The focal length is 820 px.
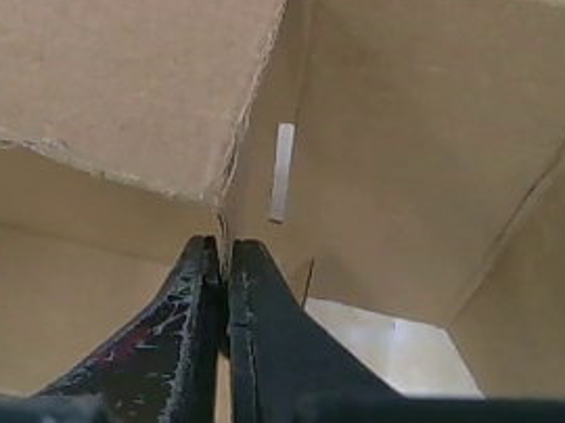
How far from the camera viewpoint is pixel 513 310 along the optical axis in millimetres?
247

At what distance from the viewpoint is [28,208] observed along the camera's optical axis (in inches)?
11.69

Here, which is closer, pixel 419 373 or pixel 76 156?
pixel 76 156

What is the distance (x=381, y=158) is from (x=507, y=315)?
0.240ft

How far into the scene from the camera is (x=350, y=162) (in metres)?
0.22

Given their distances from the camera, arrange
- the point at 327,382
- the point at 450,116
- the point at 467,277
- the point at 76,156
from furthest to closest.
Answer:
the point at 467,277, the point at 450,116, the point at 76,156, the point at 327,382

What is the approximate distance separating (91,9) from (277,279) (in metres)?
0.07

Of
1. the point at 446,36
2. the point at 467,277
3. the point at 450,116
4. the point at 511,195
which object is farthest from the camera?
the point at 467,277

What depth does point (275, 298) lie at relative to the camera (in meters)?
0.12

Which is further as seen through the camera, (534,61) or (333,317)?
(333,317)

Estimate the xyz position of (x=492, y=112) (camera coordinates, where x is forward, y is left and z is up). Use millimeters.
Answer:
(188, -48, 23)

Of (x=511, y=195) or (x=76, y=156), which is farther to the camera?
(x=511, y=195)

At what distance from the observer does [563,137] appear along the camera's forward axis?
190 mm

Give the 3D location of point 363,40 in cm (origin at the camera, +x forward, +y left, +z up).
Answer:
(17.5, -1.7, 3.7)

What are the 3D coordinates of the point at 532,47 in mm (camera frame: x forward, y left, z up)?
(167, -51, 33)

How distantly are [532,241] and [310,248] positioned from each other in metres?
0.07

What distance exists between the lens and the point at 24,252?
12.20 inches

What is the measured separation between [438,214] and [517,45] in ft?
0.24

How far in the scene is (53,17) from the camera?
0.505 feet

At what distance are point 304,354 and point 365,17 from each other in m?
0.09

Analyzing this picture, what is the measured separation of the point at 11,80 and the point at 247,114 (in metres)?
0.04

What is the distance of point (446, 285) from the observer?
27.3 centimetres

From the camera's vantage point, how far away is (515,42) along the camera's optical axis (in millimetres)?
166
